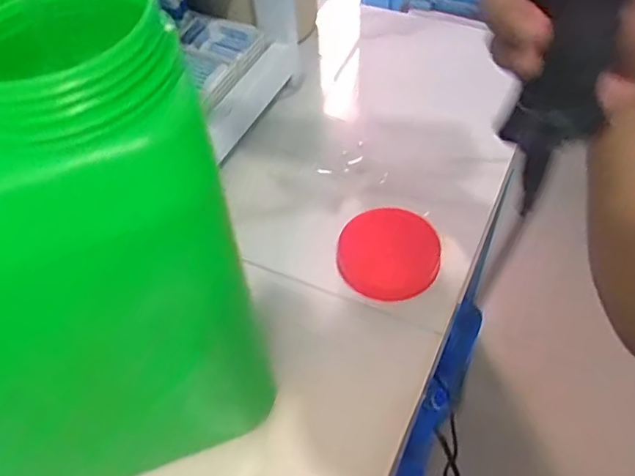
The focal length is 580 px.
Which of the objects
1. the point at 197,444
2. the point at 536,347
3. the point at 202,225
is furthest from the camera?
the point at 536,347

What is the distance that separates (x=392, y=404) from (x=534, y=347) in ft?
2.809

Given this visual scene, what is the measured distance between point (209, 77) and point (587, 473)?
121.9cm

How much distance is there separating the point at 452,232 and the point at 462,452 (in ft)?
2.710

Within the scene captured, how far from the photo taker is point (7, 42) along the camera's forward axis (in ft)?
1.071

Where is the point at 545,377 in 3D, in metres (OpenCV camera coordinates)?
(0.532, 0.326, 1.353)

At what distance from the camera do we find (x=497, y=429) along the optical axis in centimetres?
136.6

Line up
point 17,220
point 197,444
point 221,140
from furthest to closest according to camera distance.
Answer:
1. point 221,140
2. point 197,444
3. point 17,220

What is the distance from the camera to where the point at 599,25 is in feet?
0.949

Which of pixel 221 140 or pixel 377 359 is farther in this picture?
pixel 221 140

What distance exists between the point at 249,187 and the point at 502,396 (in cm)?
90.3

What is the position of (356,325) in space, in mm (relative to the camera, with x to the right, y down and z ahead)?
(44, 99, 656)

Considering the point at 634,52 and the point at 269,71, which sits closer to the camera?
the point at 634,52

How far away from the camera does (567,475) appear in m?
1.350

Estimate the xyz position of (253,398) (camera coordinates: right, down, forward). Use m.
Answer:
(-0.057, 0.144, 0.519)

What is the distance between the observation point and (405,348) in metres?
0.635

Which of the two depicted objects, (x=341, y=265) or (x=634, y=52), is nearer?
(x=634, y=52)

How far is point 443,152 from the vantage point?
799 millimetres

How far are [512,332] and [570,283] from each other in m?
0.171

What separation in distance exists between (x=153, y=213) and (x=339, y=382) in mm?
371

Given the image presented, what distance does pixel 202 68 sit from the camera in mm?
810

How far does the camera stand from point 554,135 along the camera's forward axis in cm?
30.0

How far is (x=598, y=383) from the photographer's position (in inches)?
52.54
